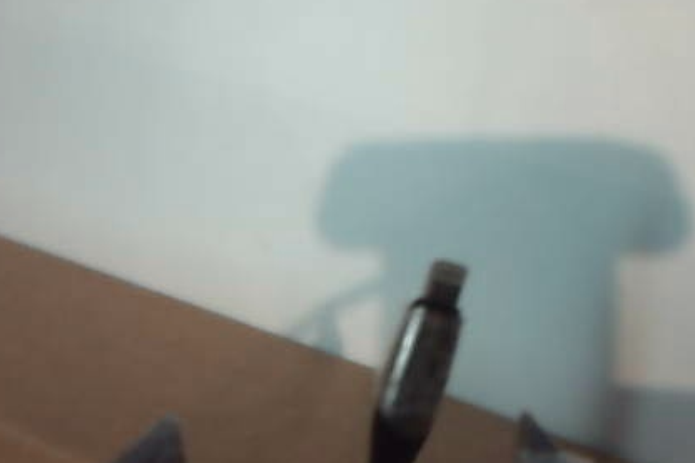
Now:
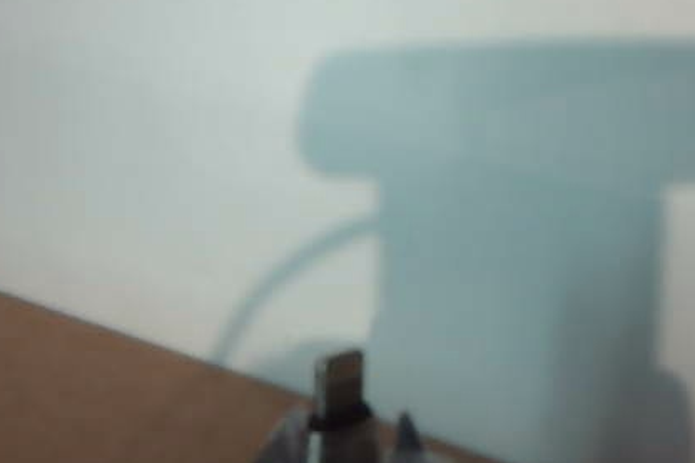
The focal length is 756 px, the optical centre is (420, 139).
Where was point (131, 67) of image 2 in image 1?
[216, 70]
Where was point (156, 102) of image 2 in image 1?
[234, 100]
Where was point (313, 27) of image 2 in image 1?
[375, 42]
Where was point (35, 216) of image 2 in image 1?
[115, 195]
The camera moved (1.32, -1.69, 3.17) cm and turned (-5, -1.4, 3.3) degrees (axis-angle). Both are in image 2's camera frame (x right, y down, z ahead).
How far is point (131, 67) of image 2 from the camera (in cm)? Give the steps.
Match in image 1: (216, 70)
Lens distortion: small
With the camera's turn undone = (216, 70) rotated by (5, 1.4, -3.3) degrees = (228, 15)
Parallax in x = 228 - 131 = 97 px
Pixels from centre = 228 - 420 = -192 px
Depth = (focal length * move right - pixels from centre * move ahead) / parallax = (756 * 1.32 - (-192) * 3.17) / 97 = (997.92 - (-608.64)) / 97 = 1606.56 / 97 = 16.6 cm
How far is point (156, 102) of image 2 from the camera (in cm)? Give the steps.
Match in image 1: (234, 100)
Lens distortion: small
With the camera's turn undone = (234, 100) rotated by (5, 1.4, -3.3) degrees = (248, 44)
Parallax in x = 248 - 156 = 92 px
Pixels from centre = 248 - 420 = -172 px
Depth = (focal length * move right - pixels from centre * move ahead) / parallax = (756 * 1.32 - (-172) * 3.17) / 92 = (997.92 - (-545.24)) / 92 = 1543.16 / 92 = 16.8 cm
